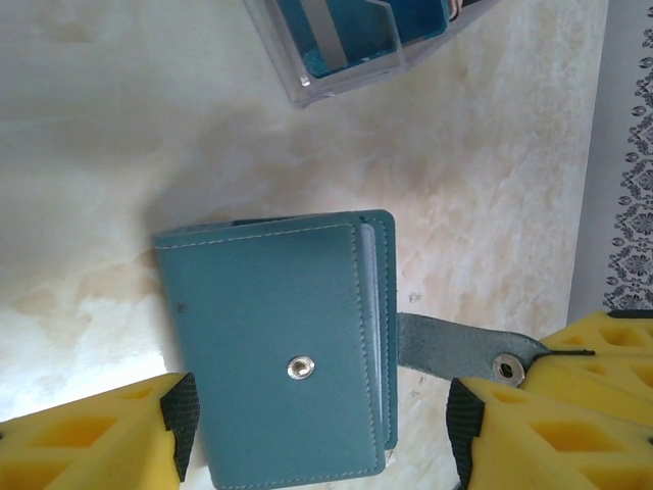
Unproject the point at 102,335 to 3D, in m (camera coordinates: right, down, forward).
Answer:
(-0.070, 0.028, 0.129)

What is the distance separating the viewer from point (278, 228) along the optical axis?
0.411 ft

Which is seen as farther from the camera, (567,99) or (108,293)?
(567,99)

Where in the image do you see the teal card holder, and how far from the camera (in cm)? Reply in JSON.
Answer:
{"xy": [275, 347], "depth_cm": 13.7}

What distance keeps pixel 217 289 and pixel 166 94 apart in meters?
0.066

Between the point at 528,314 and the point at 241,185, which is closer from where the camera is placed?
the point at 241,185

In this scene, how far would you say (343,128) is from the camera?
0.194m

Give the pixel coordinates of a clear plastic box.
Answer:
(337, 77)

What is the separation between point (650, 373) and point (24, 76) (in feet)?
0.603

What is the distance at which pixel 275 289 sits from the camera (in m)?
0.131

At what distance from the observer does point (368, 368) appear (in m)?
0.145

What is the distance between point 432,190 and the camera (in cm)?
26.2

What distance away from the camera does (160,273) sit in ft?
0.427

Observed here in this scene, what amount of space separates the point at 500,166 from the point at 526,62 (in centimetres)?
9.7

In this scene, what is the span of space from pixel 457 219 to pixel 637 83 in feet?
1.427

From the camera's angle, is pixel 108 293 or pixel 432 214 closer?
pixel 108 293

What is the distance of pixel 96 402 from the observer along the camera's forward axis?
7.4 centimetres

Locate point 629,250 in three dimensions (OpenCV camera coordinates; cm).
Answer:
(43.8, 0.3, 56.2)

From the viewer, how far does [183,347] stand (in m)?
0.136
